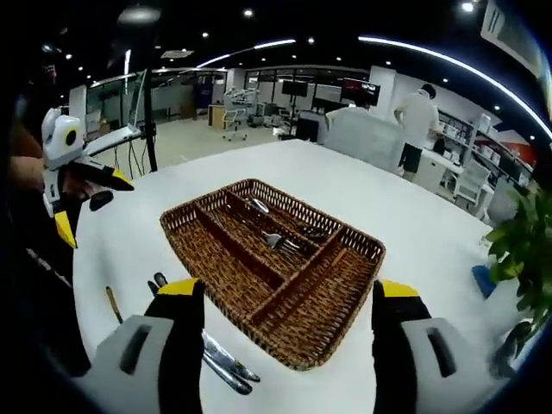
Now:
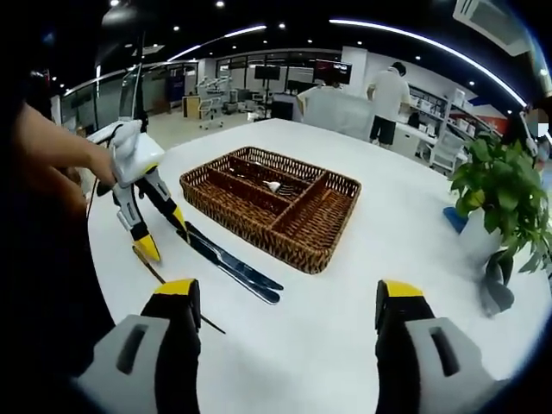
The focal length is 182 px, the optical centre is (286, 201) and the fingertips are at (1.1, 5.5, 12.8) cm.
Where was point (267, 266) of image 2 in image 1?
[244, 353]
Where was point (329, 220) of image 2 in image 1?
[335, 297]
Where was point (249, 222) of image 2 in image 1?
[224, 304]
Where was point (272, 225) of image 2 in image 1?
[252, 315]
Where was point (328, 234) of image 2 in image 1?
[331, 318]
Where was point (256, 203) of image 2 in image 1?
[245, 263]
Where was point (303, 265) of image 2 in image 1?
[287, 364]
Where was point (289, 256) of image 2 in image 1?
[271, 351]
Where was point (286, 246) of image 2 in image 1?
[266, 344]
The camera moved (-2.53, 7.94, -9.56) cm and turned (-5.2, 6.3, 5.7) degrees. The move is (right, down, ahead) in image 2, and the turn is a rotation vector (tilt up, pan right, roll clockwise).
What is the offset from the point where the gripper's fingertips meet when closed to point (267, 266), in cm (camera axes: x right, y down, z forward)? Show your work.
Match in image 1: (244, 353)
Lens distortion: too large to triangulate
Depth by eye ~ 27.1 cm
Right of the camera ~ -2.9 cm
Down from the camera ~ 10.3 cm
From the fingertips = (right, down, depth) - fingertips = (-2.9, 10.3, 27.1) - (1.1, 5.5, 12.8) = (-4.0, 4.8, 14.3) cm
Is that point where the fingertips would close? no
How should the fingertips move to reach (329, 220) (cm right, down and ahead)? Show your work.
Match in image 1: (335, 297)
Lens distortion: too large to triangulate
Depth by eye ~ 36.1 cm
Right of the camera ~ 8.7 cm
Down from the camera ~ 3.9 cm
From the fingertips = (right, down, depth) - fingertips = (8.7, 3.9, 36.1) - (1.1, 5.5, 12.8) = (7.6, -1.6, 23.3) cm
Is that point where the fingertips would close? no
